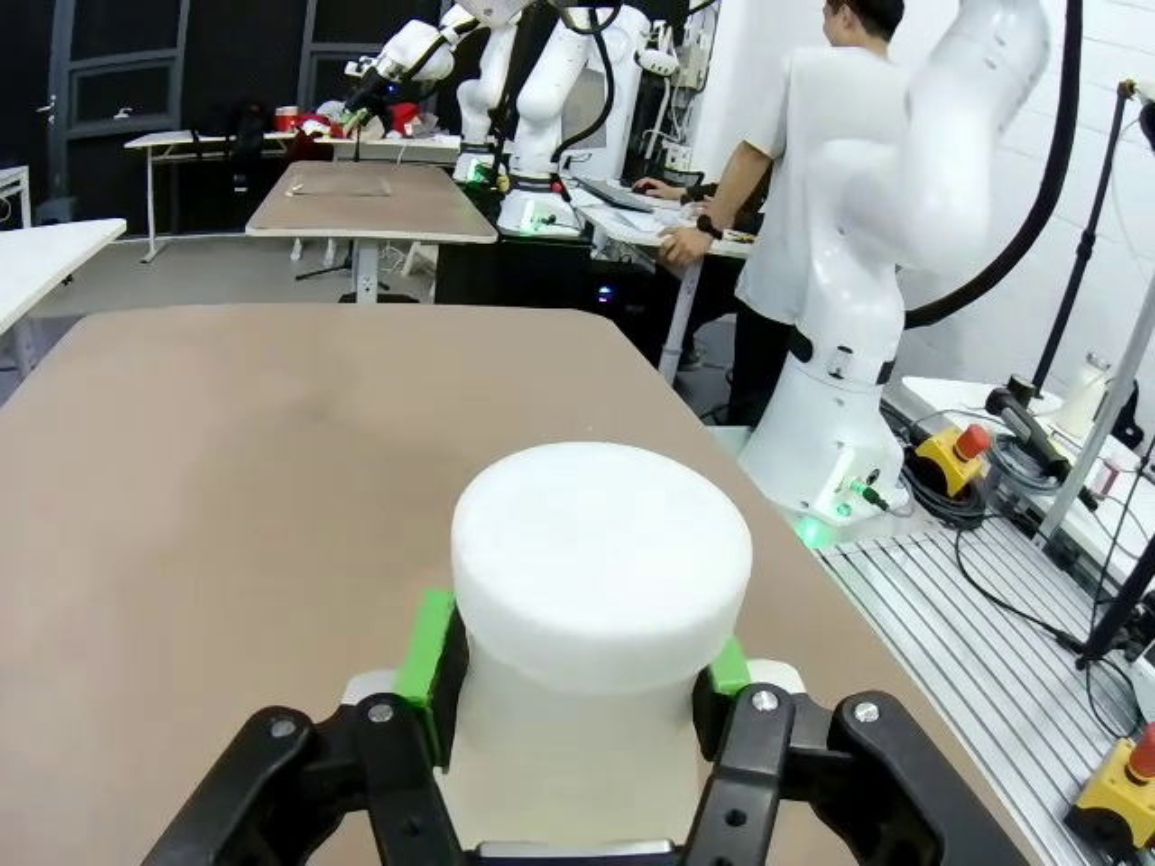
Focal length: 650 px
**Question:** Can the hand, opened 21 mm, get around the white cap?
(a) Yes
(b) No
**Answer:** b

